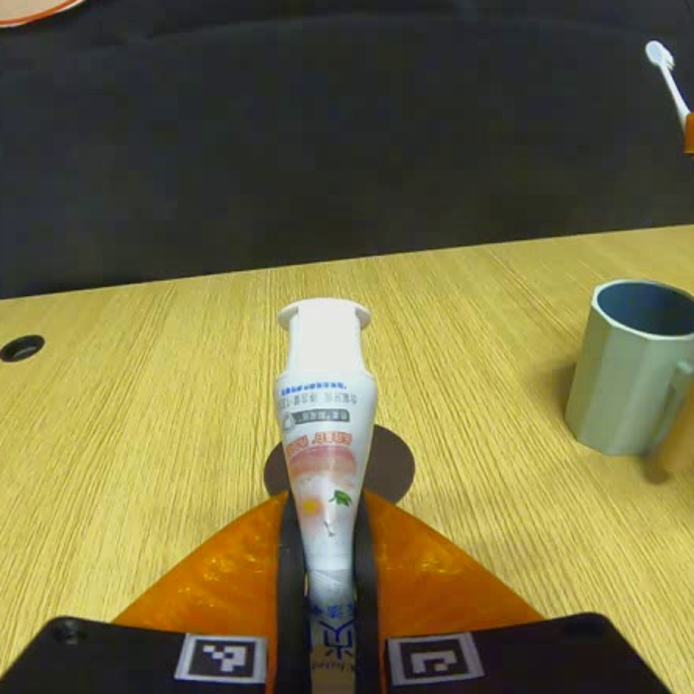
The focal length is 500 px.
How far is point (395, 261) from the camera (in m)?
0.609
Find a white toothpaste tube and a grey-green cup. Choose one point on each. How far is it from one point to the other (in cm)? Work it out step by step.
White toothpaste tube: pixel (323, 393), depth ≈ 14.1 cm
Grey-green cup: pixel (649, 318), depth ≈ 29.1 cm
Difference in the image plane ≈ 22.2 cm
Depth difference = 29.1 − 14.1 = 15.0 cm
Distance = √(difference in the image plane² + depth difference²) = √(22.2² + 15.0²) = 26.8 cm
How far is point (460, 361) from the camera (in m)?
0.410
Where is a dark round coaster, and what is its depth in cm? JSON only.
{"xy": [385, 479], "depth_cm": 29.9}
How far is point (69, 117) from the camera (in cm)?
48.2
